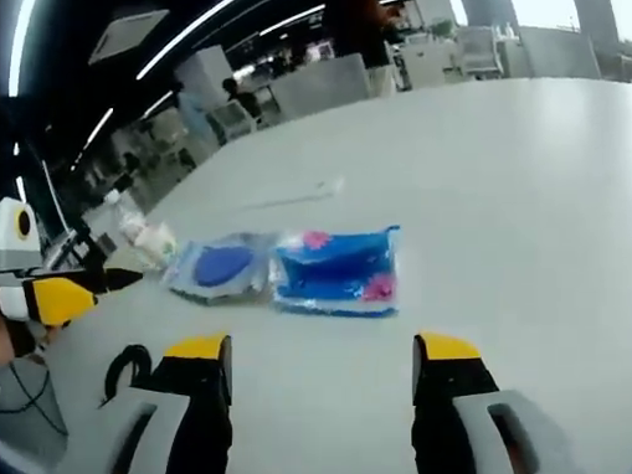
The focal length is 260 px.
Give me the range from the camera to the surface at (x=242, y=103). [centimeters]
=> 264.8 cm from the camera.
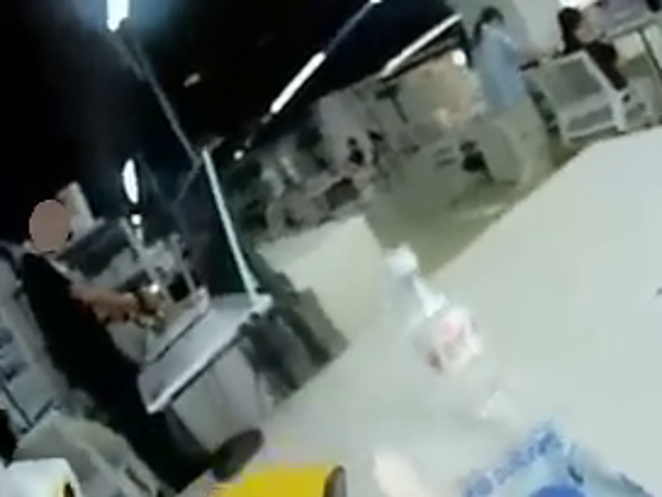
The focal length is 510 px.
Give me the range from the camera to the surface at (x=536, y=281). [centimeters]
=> 64.2 cm from the camera.
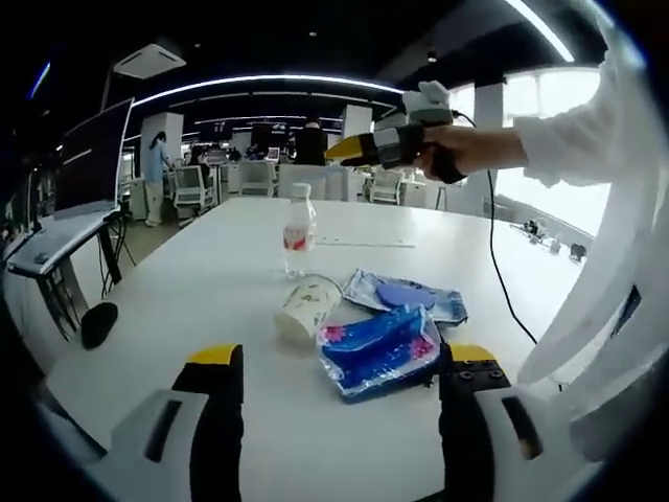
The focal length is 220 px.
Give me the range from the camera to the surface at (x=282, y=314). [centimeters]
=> 24.7 cm from the camera.
